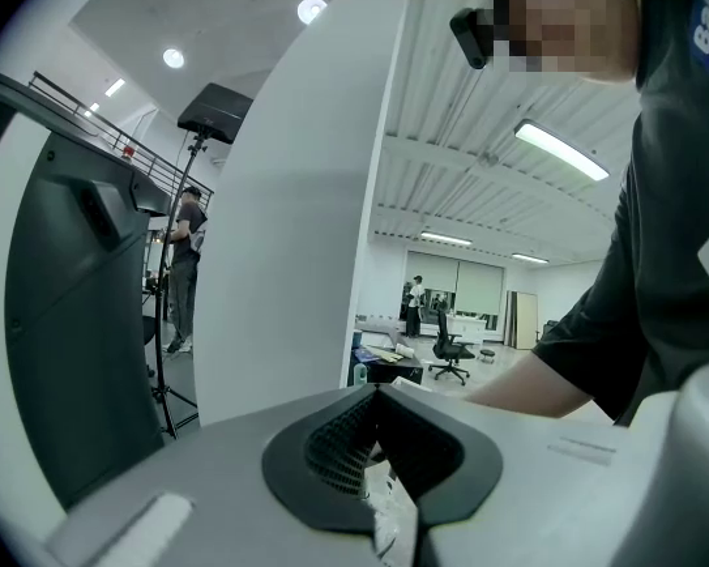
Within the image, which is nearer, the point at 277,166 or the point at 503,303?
the point at 277,166

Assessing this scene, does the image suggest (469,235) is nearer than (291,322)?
No

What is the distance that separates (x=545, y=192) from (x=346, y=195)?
305.6cm

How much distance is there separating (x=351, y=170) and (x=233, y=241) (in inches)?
7.68

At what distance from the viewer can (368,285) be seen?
522.2 cm

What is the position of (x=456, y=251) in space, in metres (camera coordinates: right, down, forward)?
(2.509, -0.814, 4.449)

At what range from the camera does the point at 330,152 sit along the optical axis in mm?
255

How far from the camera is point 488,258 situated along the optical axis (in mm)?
4213

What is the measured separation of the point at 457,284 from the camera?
4.45 metres

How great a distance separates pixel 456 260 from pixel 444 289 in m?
0.81

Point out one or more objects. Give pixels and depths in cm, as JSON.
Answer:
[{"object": "pillar", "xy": [291, 225], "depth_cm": 25.4}]

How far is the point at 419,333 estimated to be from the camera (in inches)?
204.39

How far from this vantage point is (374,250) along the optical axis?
17.096ft

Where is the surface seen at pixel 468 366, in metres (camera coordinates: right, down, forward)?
(2.096, 1.551, 3.117)

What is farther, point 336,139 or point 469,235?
point 469,235

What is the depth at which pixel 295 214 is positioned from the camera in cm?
25.5

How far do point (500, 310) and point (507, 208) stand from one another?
2.76 m

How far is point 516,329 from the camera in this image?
4025 millimetres
